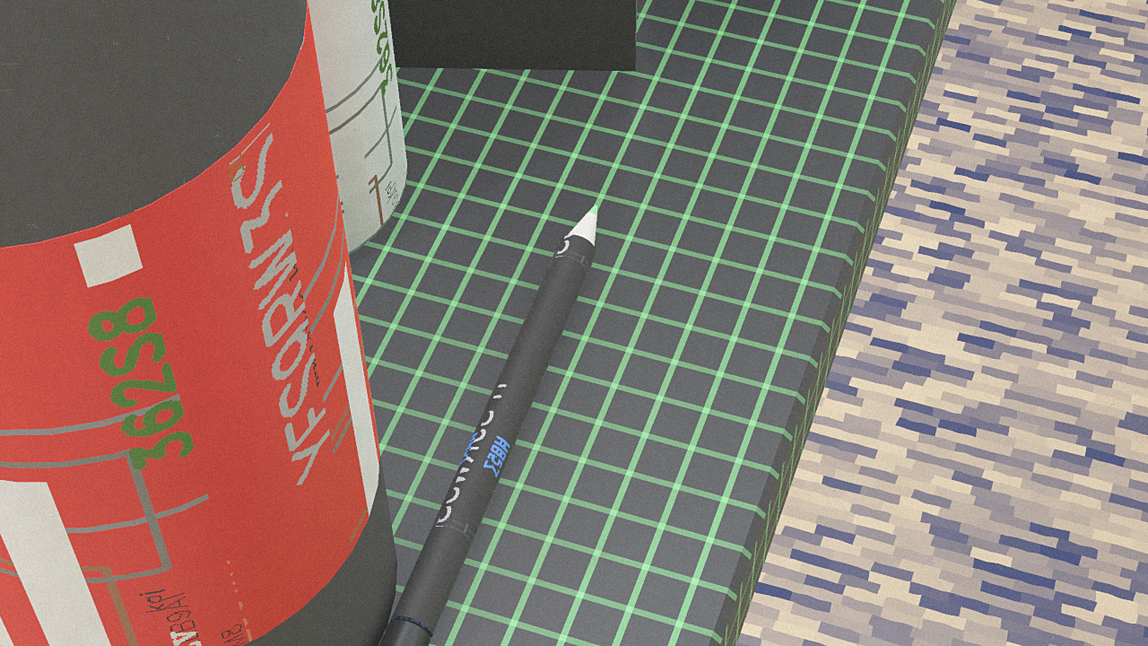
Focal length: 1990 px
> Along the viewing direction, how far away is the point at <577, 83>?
around 50.5 centimeters
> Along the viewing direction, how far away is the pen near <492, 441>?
around 42.4 centimeters
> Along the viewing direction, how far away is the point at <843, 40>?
around 51.4 centimeters
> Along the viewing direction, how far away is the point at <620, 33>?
around 49.8 centimeters
